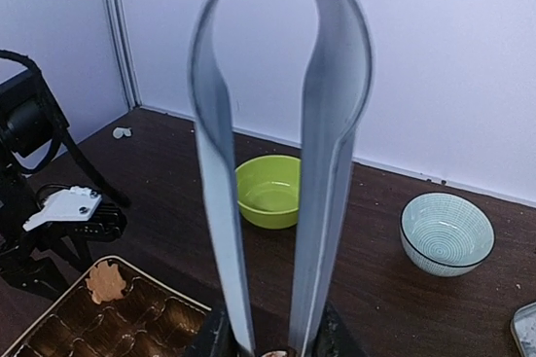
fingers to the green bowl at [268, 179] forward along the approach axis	13.0 inches
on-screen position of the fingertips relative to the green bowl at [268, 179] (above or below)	below
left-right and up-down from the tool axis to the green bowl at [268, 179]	0.2 inches left, 5.7 inches down
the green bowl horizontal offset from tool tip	0.2 inches left
